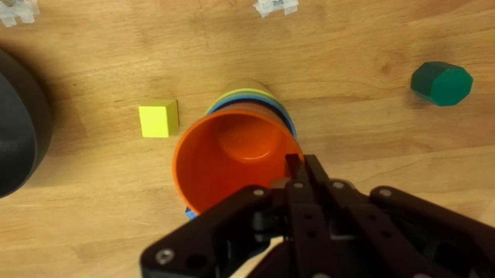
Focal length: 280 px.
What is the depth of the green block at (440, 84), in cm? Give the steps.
Real size ~ 4.1 cm
Edge pixels: (434, 104), (448, 62)
Size in pixels = sqrt((448 - 434)**2 + (104 - 62)**2) = 44 px
Distance from the camera = focal length * real size / size in pixels = 280 * 4.1 / 44 = 26.1 cm
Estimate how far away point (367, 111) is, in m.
0.320
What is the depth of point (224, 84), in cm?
30.6
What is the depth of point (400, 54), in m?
0.295
